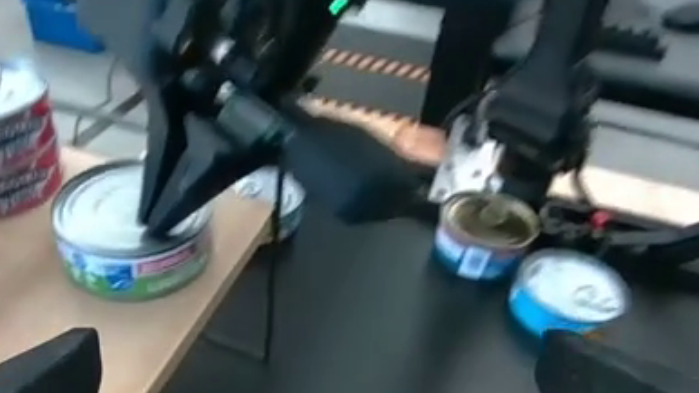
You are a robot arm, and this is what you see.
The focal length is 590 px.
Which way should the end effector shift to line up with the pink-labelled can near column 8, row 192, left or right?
left
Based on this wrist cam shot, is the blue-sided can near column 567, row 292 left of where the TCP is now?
no
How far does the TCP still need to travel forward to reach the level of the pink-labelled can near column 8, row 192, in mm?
229 mm
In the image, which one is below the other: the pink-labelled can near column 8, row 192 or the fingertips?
the fingertips
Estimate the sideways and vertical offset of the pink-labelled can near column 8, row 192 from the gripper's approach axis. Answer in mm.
161 mm left, 28 mm down
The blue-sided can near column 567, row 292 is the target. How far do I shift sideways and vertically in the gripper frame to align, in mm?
235 mm right, 142 mm down
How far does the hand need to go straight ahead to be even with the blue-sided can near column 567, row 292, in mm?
347 mm
